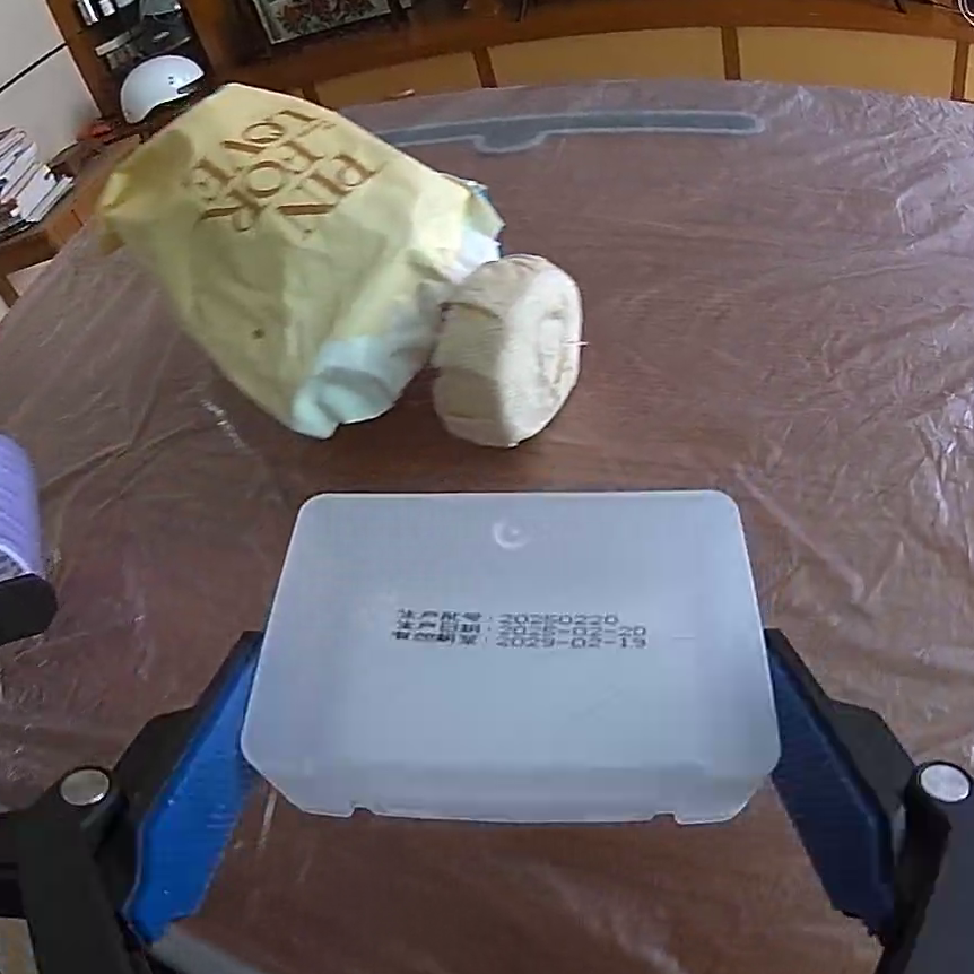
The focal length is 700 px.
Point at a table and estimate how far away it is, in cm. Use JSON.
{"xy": [945, 385], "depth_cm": 20.0}
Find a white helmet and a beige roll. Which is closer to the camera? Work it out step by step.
White helmet: at (162, 83), depth ≈ 160.8 cm
Beige roll: at (510, 364), depth ≈ 18.6 cm
Comparison: 18.6 < 160.8
Answer: beige roll
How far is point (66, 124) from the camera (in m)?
1.712
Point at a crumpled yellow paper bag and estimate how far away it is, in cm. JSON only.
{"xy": [289, 251], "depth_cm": 18.5}
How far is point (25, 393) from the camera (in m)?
0.312
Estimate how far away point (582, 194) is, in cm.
30.3
